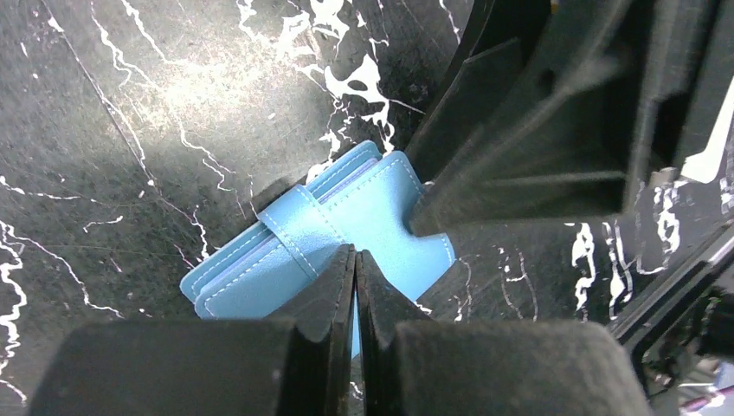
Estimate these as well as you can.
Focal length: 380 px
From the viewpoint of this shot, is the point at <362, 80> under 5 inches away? Nope
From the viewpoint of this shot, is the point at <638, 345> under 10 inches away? Nope
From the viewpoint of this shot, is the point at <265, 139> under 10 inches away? Yep
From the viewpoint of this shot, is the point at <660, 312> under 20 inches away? Yep
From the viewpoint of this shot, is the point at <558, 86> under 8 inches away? Yep
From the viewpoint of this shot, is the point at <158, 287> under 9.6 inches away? Yep
